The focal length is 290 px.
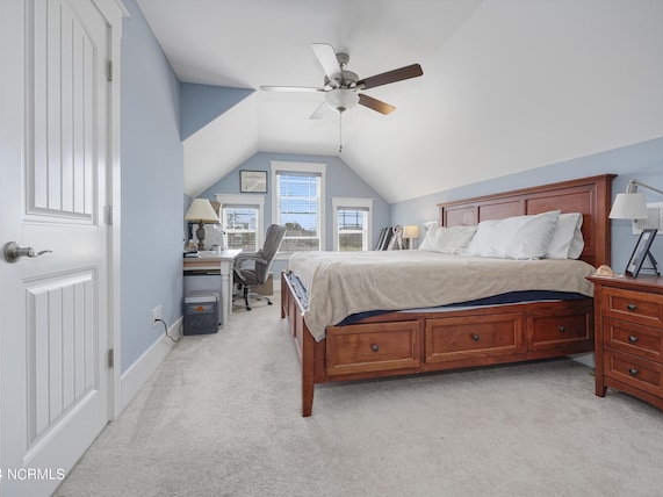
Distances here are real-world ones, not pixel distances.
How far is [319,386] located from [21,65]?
219cm

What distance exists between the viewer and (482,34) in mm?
2411

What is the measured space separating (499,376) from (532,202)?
1828 mm

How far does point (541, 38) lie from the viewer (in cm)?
215

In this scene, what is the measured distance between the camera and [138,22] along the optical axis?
2.15 metres

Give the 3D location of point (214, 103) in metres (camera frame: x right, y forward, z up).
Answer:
(-1.35, 3.39, 1.67)

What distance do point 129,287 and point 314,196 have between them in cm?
464

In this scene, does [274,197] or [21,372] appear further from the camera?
[274,197]

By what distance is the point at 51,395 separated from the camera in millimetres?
1175

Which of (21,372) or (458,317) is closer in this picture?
(21,372)

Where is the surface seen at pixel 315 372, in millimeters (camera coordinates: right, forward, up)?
(-97, 1775, -750)

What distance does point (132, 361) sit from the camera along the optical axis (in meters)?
1.95

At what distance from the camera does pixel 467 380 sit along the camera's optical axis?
7.04ft

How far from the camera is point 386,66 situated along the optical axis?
3.06 meters

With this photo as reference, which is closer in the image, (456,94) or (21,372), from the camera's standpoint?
(21,372)

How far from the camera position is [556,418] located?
1675 mm

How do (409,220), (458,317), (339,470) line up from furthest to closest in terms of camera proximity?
(409,220) → (458,317) → (339,470)

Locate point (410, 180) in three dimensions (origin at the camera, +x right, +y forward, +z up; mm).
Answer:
(1379, 5102, 1181)

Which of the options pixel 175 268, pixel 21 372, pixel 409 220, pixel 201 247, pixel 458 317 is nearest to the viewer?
pixel 21 372

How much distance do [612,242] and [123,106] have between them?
3696 millimetres

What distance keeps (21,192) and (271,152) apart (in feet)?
16.9

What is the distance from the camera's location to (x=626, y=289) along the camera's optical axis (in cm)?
177

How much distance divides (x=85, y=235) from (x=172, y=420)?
110 cm
